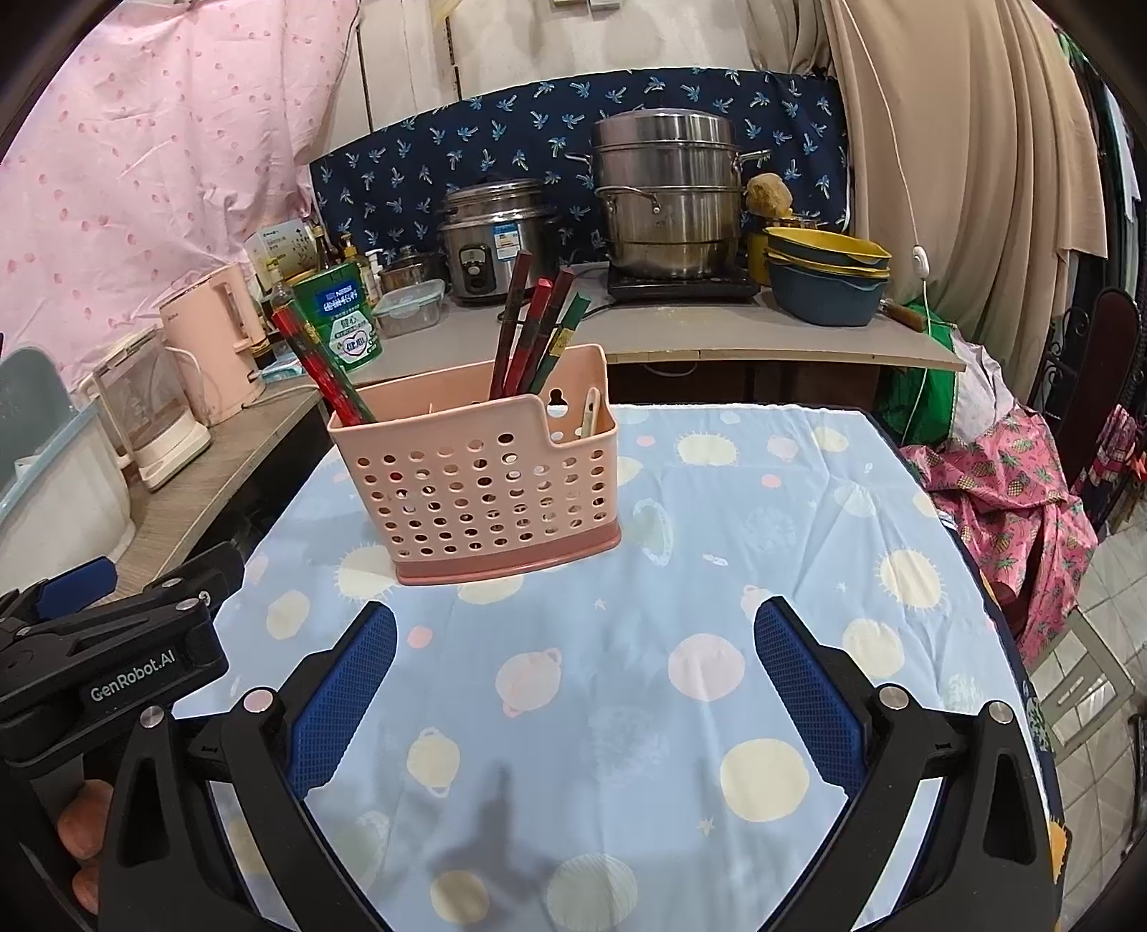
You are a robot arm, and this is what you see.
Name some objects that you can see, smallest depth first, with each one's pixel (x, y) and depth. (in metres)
chopsticks: [524, 360], 0.235 m
chopsticks: [334, 385], 0.263 m
pink plastic basket: [457, 484], 0.284 m
yellow plastic basin: [825, 247], 0.539 m
stainless steel steamer pot: [669, 188], 0.612 m
blue plastic basin: [812, 297], 0.612 m
clear plastic container: [416, 307], 0.777 m

